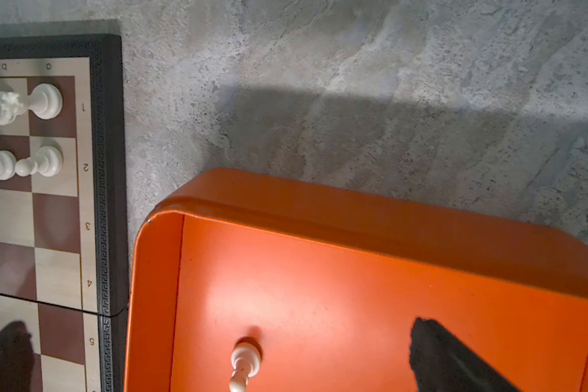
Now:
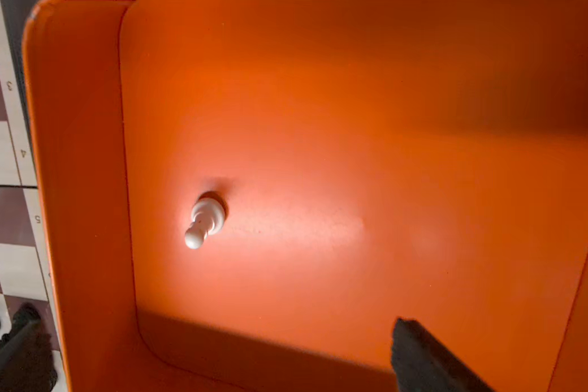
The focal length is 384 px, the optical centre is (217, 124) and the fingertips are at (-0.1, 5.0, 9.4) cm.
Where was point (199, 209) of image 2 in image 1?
[239, 355]
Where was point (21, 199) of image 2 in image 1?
[79, 321]
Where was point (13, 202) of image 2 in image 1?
[71, 323]
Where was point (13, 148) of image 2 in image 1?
[81, 277]
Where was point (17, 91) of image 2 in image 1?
[94, 233]
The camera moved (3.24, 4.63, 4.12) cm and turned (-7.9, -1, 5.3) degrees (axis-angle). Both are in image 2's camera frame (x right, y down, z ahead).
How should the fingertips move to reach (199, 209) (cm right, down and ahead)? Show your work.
Match in image 1: (239, 355)
Lens distortion: small, but non-square pixels can throw off triangulation
Depth ≈ 16.9 cm
Right of the camera ≈ -0.8 cm
Down from the camera ≈ 3.5 cm
Offset = (right, down, depth) - fingertips = (-0.8, 3.5, 16.9) - (-0.1, 5.0, 9.4) = (-0.7, -1.5, 7.5) cm
Between the fingers? no
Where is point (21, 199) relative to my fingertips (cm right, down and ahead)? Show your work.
Match in image 1: (79, 321)
Lens distortion: small
Without the rotation = (79, 321) rotated by (7.9, 1, -5.3) degrees = (110, 268)
Disparity in x = 110 - 21 = 89 px
Pixels from centre = 110 - 217 = -107 px
Depth = (focal length * move right - pixels from centre * move ahead) / disparity = (384 * 3.24 - (-107) * 4.12) / 89 = (1244.16 - (-440.84)) / 89 = 1685 / 89 = 18.9 cm
Right of the camera ≈ -9.8 cm
Down from the camera ≈ 3.5 cm
Offset = (right, down, depth) - fingertips = (-9.8, 3.5, 18.9) - (-0.1, 5.0, 9.4) = (-9.7, -1.5, 9.5) cm
Between the fingers? no
